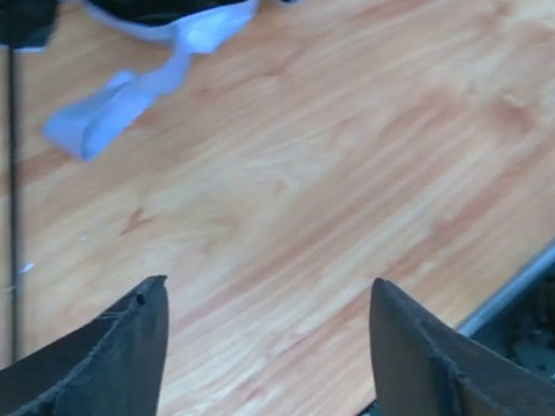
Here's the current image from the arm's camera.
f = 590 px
* **the spot at (128, 49) range from camera:** 17 in
* **real distance the spot at (343, 367) to the spot at (395, 384):** 13 in
* **the spot at (156, 343) observed depth:** 5 in
* **distant one of the spot at (390, 22), the spot at (343, 367):** the spot at (390, 22)
